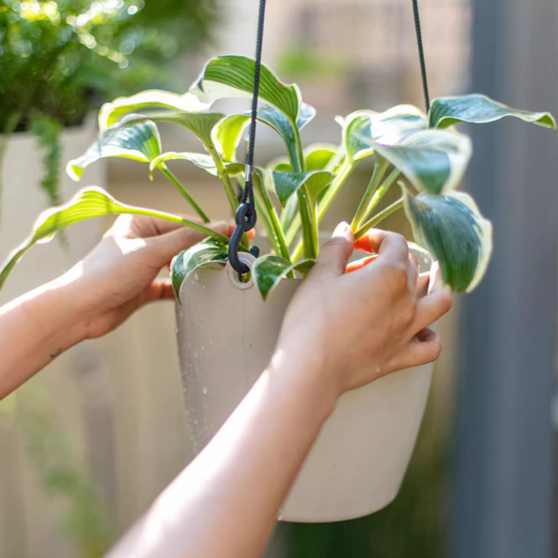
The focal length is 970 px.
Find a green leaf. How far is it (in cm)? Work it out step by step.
Location: (147, 102)
Endpoints: (99, 111), (207, 105)
Apparent span = √((207 - 99)² + (111 - 105)²) = 108 px
Physical span ≈ 9.4 cm
Depth = focal length · physical span / apparent span = 970 · 9.4 / 108 = 84.4 cm
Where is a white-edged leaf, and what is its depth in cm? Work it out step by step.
Location: (243, 85)
Endpoints: (201, 72), (301, 99)
Apparent span = √((301 - 201)² + (99 - 72)²) = 104 px
Physical span ≈ 7.9 cm
Depth = focal length · physical span / apparent span = 970 · 7.9 / 104 = 73.7 cm
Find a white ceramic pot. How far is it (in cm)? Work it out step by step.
Location: (346, 436)
Endpoints: (181, 297), (399, 485)
Apparent span = √((399 - 181)² + (485 - 297)²) = 288 px
Physical span ≈ 23.1 cm
Depth = focal length · physical span / apparent span = 970 · 23.1 / 288 = 77.8 cm
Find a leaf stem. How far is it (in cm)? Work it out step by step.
Location: (321, 207)
Endpoints: (291, 258), (352, 162)
Apparent span = √((352 - 291)² + (258 - 162)²) = 114 px
Physical span ≈ 9.8 cm
Depth = focal length · physical span / apparent span = 970 · 9.8 / 114 = 83.4 cm
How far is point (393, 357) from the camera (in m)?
0.73
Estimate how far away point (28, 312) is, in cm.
84.0
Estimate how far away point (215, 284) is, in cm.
75.2
